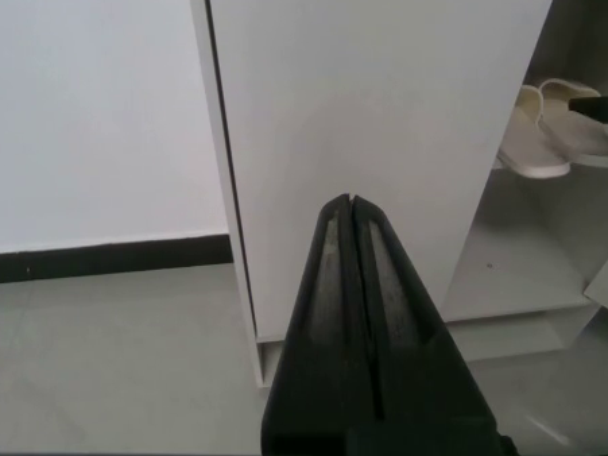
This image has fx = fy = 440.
camera to the spot at pixel (x=225, y=394) distance pls
I'd estimate 507 millimeters.

How far back from the lens is the spot at pixel (x=184, y=397)?
It's roughly 505 millimeters from the lens.

Is the spot at pixel (x=117, y=230) nearer the camera than the spot at pixel (x=227, y=166), or is it the reverse?
The spot at pixel (x=227, y=166).

